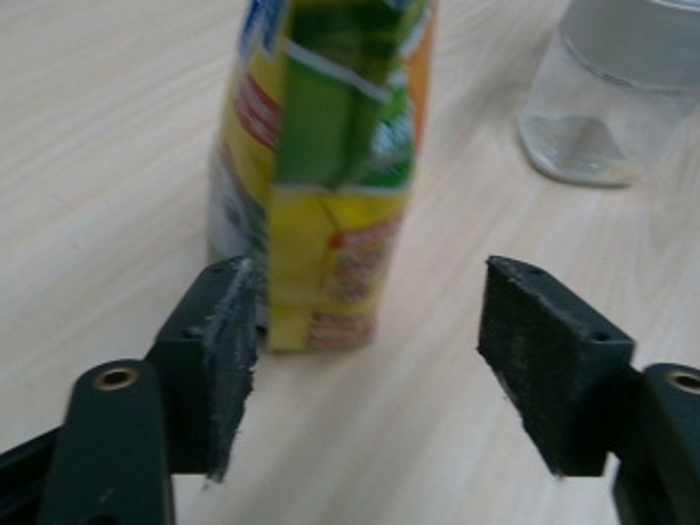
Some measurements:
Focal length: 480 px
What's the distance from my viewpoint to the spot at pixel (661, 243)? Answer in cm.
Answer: 26.4 centimeters
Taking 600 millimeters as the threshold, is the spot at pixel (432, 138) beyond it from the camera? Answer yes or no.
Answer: No
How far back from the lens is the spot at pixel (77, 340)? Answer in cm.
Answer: 18.5 centimeters
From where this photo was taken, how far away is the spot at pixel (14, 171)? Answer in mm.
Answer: 237 millimeters
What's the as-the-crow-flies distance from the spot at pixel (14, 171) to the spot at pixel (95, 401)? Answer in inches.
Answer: 9.3 inches
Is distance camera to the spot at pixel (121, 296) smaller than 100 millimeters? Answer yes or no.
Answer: No
